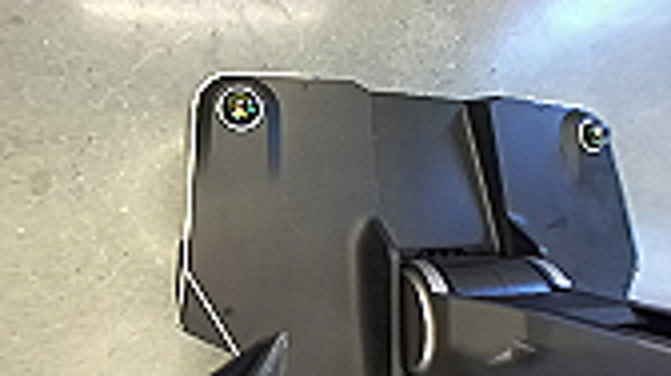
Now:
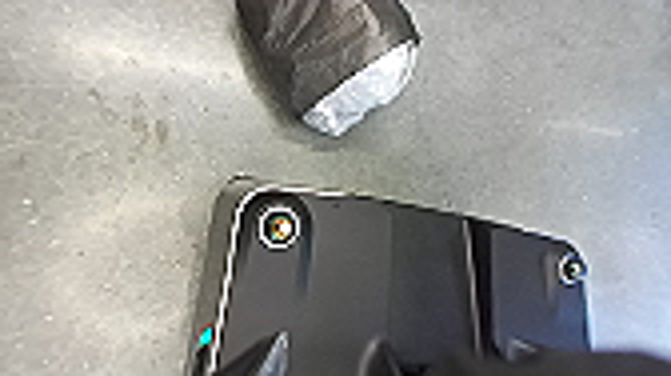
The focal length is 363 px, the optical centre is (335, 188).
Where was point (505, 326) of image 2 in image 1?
[519, 199]
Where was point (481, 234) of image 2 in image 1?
[480, 112]
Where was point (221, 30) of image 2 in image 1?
out of view
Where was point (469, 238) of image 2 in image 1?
[469, 121]
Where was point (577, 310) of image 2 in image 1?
[606, 178]
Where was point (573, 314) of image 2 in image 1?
[603, 186]
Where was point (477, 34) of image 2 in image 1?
out of view
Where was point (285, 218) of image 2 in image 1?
[247, 100]
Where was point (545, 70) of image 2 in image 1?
out of view
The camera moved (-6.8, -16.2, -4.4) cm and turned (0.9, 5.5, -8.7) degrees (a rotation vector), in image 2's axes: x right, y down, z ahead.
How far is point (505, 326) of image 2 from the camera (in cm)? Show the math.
Same point in image 1: (519, 199)
Lens distortion: small
Corrected for the turn = (519, 199) rotated by (-0.9, -5.5, 8.7) degrees = (473, 228)
Shift in y = 228 − 326 = -98 px
Pixels from centre = 228 − 188 = 40 px
Depth = (focal length × move down − pixels from centre × move ahead) ÷ shift = (363 × (-16.2) − 40 × (-4.4)) ÷ (-98) = (-5880.6 − (-176)) ÷ (-98) = -5704.6 ÷ (-98) = 58.2 cm
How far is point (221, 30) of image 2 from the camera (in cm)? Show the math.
Same point in image 1: out of view, so can't triangulate
Depth ≈ 75.4 cm
